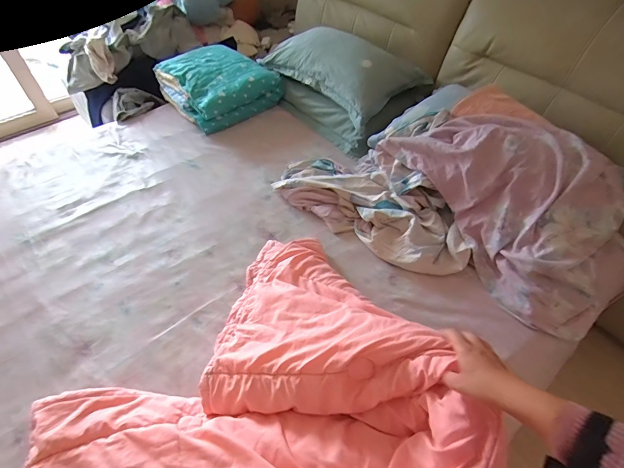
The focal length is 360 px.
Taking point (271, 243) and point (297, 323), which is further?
point (271, 243)

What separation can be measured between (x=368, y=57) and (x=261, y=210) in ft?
2.33

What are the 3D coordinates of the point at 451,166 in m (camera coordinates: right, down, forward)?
(0.410, -0.197, 1.052)

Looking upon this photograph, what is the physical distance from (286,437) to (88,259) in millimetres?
791

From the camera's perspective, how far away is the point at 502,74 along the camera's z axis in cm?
126.6

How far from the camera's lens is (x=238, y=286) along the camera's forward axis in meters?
1.05

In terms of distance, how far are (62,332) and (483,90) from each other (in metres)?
1.36

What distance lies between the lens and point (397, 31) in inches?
55.26

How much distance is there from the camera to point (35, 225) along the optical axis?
113.4cm

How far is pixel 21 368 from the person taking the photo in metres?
0.86

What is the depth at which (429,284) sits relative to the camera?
1.07 m

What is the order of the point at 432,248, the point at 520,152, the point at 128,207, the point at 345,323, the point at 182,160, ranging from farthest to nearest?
the point at 182,160 → the point at 128,207 → the point at 432,248 → the point at 520,152 → the point at 345,323

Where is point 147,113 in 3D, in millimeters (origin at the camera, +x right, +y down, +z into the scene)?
(-725, -530, 1572)

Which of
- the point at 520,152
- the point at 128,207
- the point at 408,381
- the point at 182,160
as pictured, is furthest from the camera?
the point at 182,160

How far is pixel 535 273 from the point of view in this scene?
945 mm

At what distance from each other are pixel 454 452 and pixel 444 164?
77.0 cm

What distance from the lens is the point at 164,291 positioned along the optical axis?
100.2 cm

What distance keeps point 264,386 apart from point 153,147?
1086mm

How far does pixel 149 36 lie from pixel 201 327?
1.42m

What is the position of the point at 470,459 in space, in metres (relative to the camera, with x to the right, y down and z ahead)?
(0.231, 0.329, 0.521)

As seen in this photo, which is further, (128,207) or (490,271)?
(128,207)

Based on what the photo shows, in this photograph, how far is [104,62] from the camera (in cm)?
159.7

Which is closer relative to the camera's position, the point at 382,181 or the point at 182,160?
the point at 382,181
